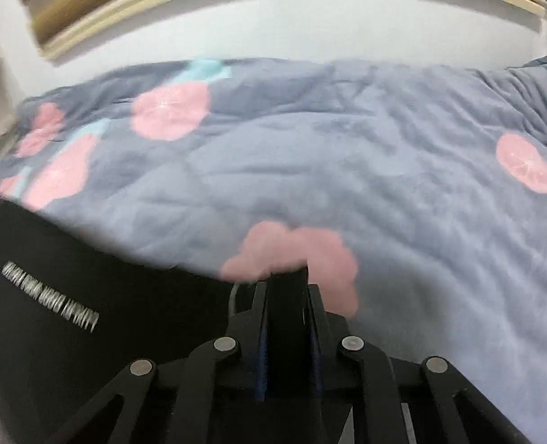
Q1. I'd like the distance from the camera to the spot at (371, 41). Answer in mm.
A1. Around 477 millimetres.

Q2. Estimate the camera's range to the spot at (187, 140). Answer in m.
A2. Somewhere near 0.478 metres.

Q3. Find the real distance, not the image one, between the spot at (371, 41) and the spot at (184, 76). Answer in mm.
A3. Close to 440 millimetres.

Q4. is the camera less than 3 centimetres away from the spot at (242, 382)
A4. No.

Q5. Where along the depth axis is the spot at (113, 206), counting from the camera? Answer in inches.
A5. It's 16.1 inches away.

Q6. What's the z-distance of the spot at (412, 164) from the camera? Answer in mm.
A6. Around 346 millimetres.

